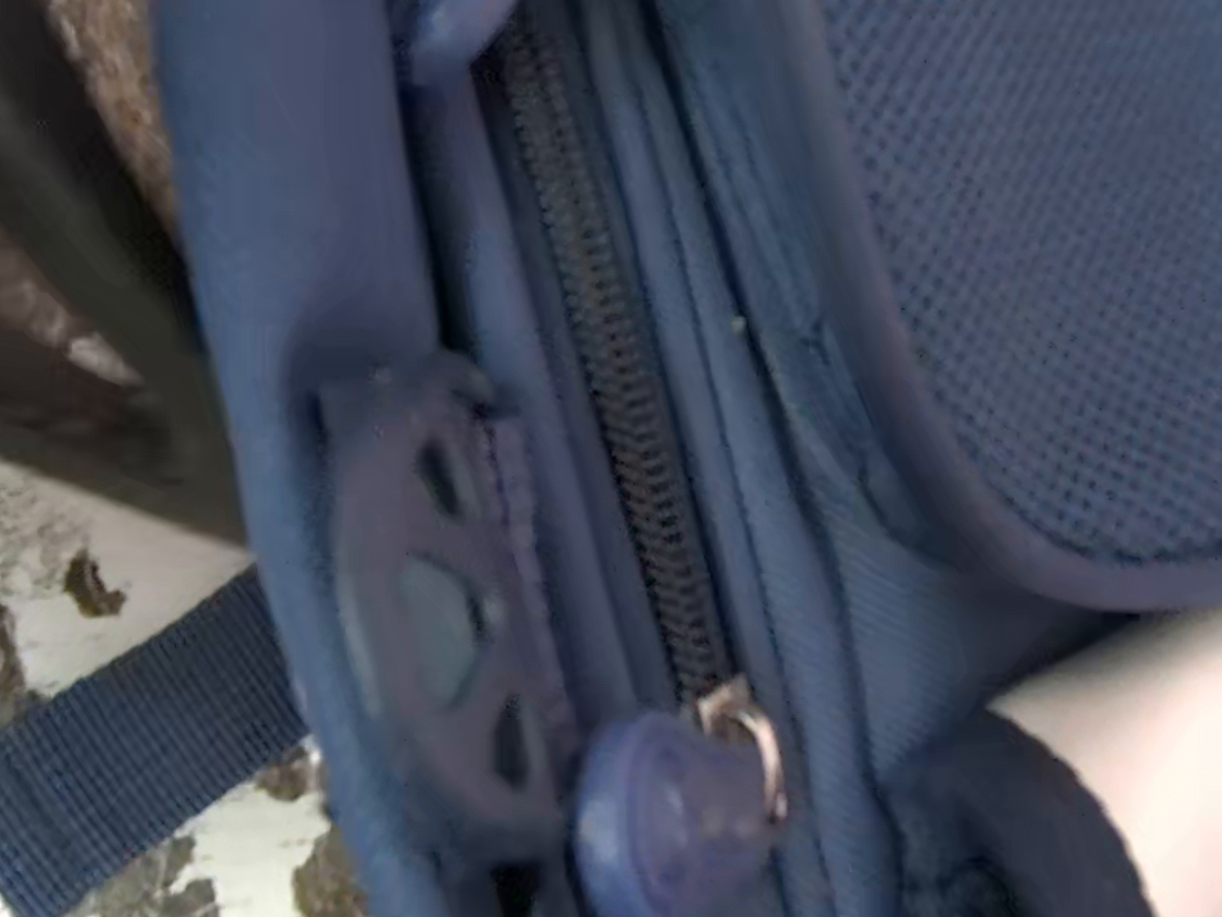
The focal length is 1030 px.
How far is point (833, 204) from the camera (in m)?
0.088
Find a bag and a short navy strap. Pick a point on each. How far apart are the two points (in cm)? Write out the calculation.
Bag: pixel (1026, 118), depth: about 10.2 cm
Short navy strap: pixel (95, 776), depth: about 13.4 cm
Gap across the image: about 12.7 cm
Depth gap = 13.4 - 10.2 = 3.2 cm
Total distance = sqrt(gap across the image^2 + depth gap^2) = sqrt(12.7^2 + 3.2^2) = 13.1 cm
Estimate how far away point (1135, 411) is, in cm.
10.3
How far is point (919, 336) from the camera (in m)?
0.094
